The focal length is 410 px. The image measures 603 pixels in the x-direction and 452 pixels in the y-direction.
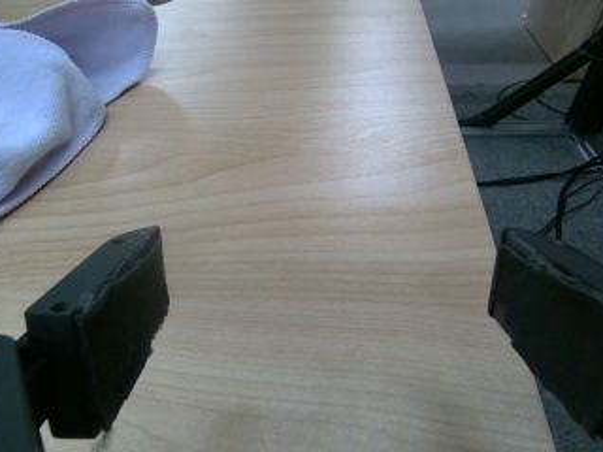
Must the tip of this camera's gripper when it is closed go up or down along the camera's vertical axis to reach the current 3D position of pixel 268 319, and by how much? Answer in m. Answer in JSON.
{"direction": "down", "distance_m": 0.025}

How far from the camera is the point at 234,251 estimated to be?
16.2 centimetres

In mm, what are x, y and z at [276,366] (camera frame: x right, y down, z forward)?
(-8, 44, 128)

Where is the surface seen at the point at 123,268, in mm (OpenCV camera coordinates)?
(-33, 8, 76)

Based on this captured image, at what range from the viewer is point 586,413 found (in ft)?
0.23

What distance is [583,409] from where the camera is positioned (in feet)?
0.23

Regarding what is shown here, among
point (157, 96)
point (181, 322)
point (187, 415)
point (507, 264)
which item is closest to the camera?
point (507, 264)

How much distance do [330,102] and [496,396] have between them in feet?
0.57

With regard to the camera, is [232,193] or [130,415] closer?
[130,415]

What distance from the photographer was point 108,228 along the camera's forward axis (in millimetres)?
174

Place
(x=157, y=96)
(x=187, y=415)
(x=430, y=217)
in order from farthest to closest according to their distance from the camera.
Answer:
(x=157, y=96) → (x=430, y=217) → (x=187, y=415)

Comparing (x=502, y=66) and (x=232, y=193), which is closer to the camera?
(x=232, y=193)

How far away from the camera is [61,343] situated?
6.3 centimetres

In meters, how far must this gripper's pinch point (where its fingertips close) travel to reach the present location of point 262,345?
0.04

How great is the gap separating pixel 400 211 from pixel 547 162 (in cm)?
128.8

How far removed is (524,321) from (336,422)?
0.196ft

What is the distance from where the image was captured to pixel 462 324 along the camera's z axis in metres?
0.13

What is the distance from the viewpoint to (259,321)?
0.14m

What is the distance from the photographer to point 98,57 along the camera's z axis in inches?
10.12

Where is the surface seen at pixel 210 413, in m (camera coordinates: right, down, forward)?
(-0.027, 0.055, 0.119)

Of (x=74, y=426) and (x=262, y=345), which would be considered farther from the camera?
(x=262, y=345)

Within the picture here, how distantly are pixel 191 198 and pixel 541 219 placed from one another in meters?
1.13

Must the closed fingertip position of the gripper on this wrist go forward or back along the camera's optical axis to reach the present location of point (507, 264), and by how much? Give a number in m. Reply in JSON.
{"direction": "back", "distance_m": 0.024}

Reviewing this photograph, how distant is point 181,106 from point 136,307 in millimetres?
192

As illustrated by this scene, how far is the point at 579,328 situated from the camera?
0.07 metres

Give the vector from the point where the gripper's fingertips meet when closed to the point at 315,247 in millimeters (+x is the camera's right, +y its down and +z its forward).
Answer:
(-2, 2, 49)

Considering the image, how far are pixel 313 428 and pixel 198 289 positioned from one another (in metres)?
0.06
